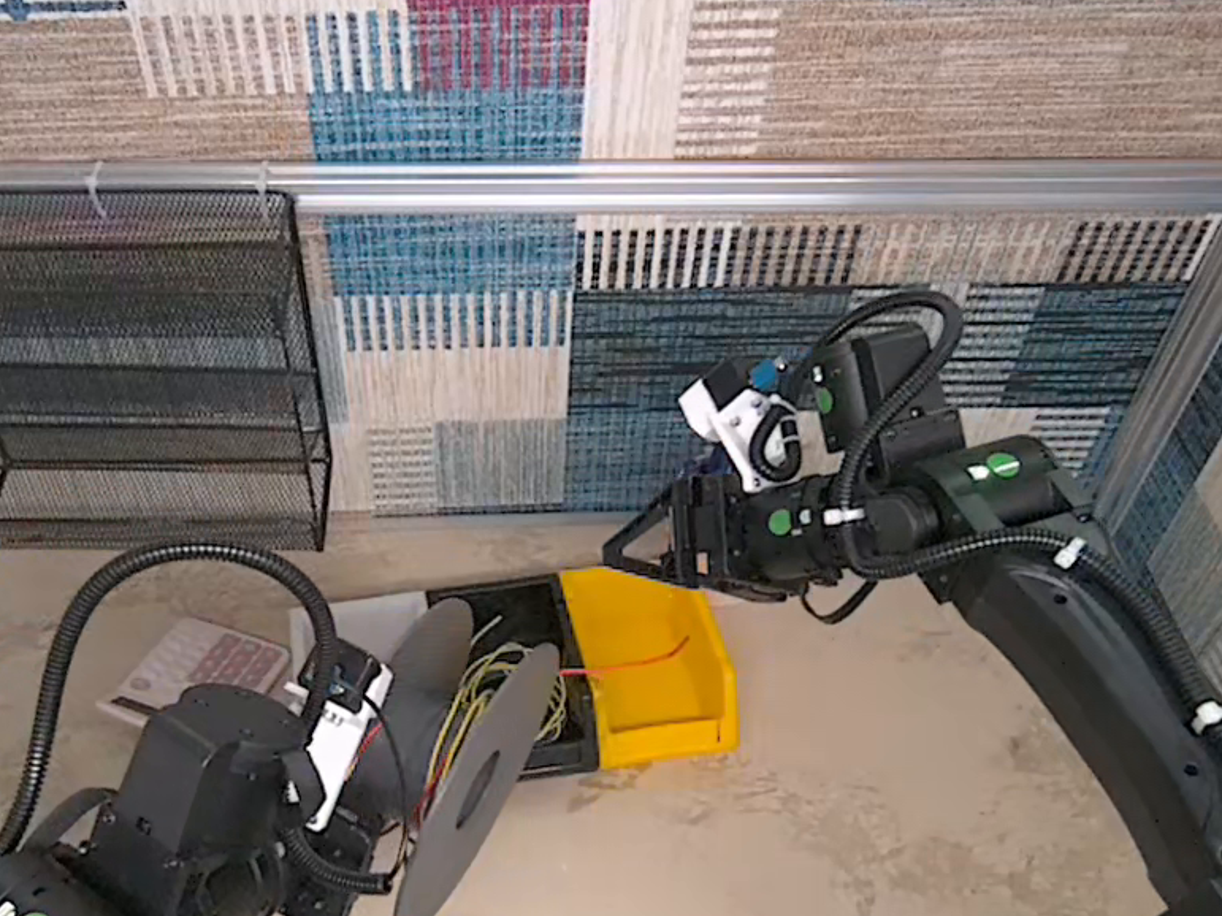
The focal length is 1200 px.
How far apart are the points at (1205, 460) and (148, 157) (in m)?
0.981
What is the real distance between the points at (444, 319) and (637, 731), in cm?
41.6
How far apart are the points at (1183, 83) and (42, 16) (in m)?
0.872
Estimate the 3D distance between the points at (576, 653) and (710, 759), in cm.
15.1
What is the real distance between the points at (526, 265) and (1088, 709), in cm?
67.6
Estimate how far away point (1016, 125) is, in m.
0.972
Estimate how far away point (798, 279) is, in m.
1.091
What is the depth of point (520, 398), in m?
1.172
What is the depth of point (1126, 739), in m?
0.532
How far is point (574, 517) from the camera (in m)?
1.274
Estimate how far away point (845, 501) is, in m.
0.630
